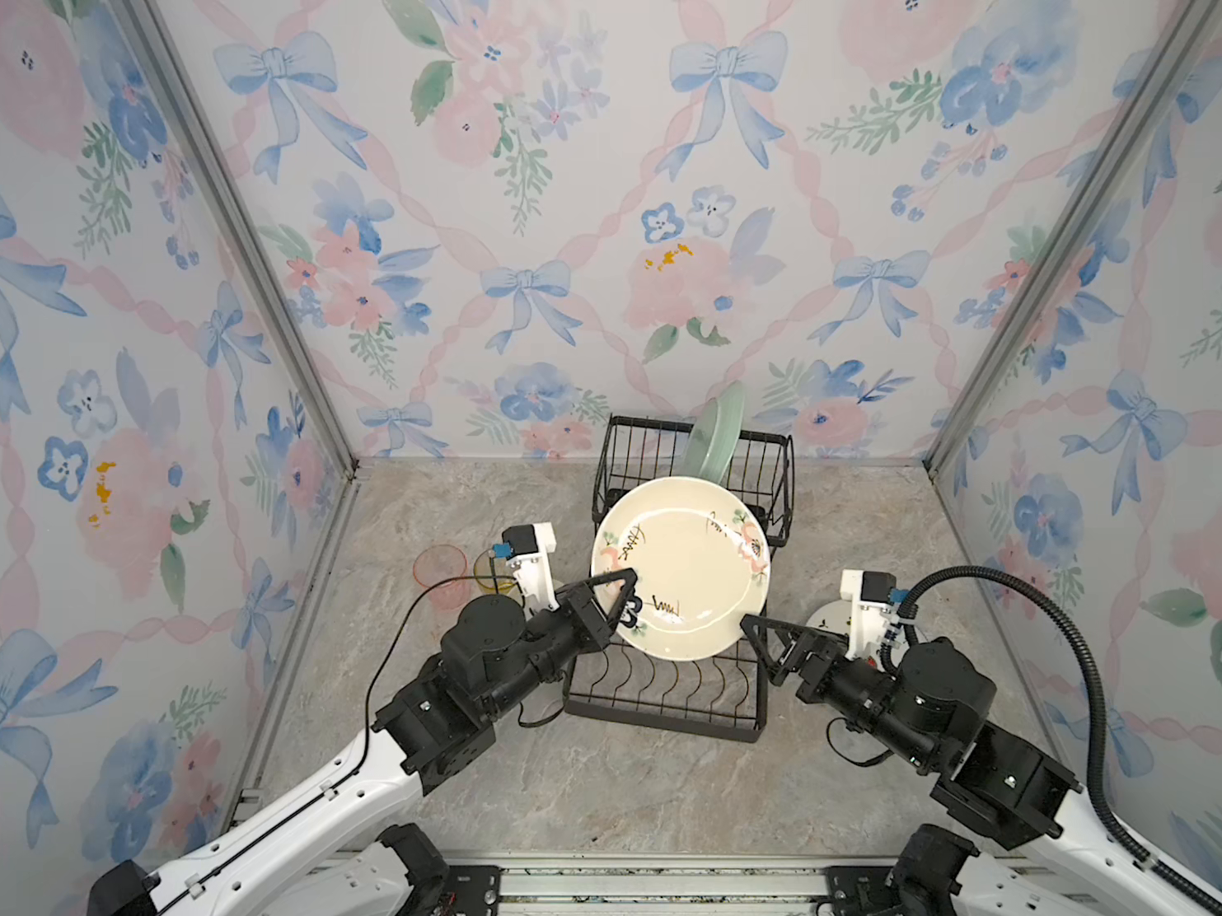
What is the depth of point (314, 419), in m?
1.135
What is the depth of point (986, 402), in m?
1.116
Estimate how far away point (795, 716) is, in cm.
90.6
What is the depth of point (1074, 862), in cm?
47.4
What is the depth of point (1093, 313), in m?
0.879
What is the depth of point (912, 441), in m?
1.244
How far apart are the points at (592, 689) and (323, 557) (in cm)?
58.6
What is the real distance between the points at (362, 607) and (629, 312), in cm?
66.0
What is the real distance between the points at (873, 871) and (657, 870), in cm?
26.9
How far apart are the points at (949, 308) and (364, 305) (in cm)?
96.0
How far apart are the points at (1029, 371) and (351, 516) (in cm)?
121.0
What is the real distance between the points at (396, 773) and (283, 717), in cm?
53.8
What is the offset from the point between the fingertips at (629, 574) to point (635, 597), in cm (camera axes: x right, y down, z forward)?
0.6, 2.4, -0.7
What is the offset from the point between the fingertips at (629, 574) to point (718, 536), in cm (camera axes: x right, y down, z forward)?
9.8, -4.1, 1.0
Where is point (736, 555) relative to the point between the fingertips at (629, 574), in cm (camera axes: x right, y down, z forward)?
11.9, -2.0, 1.1
